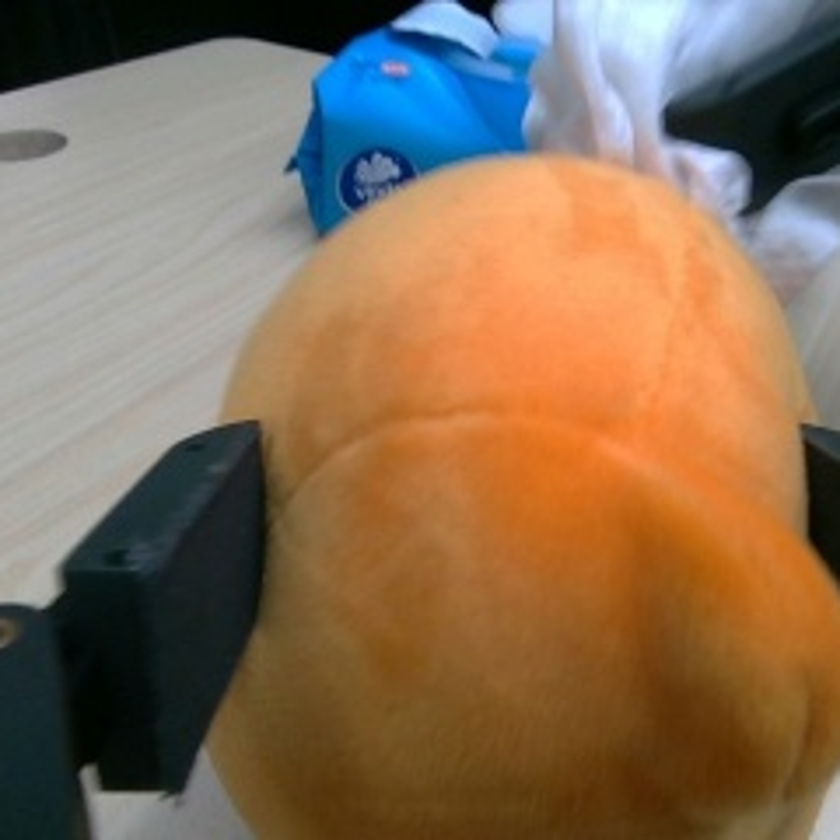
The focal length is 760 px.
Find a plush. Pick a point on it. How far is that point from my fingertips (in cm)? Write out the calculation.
Where the fingertips would meet: pixel (515, 471), depth ≈ 11.4 cm
Plush: pixel (533, 509), depth ≈ 7.2 cm
Ahead = object depth - fingertip depth = 7.2 - 11.4 = -4.2 cm
Right of the fingertips ≈ -0.2 cm
Down from the fingertips ≈ 0.1 cm
Total distance = √(ahead² + right² + down²) = √((-4.2)² + (-0.2)² + 0.1²) = 4.2 cm
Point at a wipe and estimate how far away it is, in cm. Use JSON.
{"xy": [621, 68], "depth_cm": 12.1}
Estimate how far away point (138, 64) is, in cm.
53.6
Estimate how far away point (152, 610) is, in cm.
6.3
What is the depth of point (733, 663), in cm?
6.6
